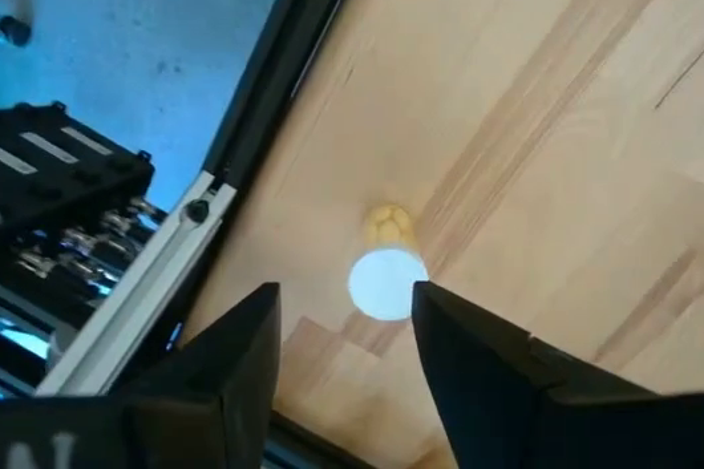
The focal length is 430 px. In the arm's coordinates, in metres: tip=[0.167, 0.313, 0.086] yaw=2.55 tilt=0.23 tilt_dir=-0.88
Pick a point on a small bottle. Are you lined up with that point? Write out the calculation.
Small bottle: pixel (387, 278)
Going straight down, the gripper lands at: (365, 257)
Offset right in the image: about 0.008 m
Offset up in the image: about -0.006 m
Image right, in the arm's axes = (cos(yaw), sin(yaw)) = (cos(2.55), sin(2.55)) = (-0.830, 0.558)
Image up, in the arm's axes = (-sin(yaw), cos(yaw)) = (-0.558, -0.830)
Move = offset right * image right + offset up * image up = 0.008 * (-0.830, 0.558) + (-0.006) * (-0.558, -0.830) = (-0.003, 0.009) m
New position = tip + move = (0.167, 0.313) + (-0.003, 0.009) = (0.164, 0.322) m
Distance to move = sqrt((-0.003)^2 + 0.009^2) = 0.009 m
Lined up (within 0.02 m)? 0.009 < 0.02, so yes
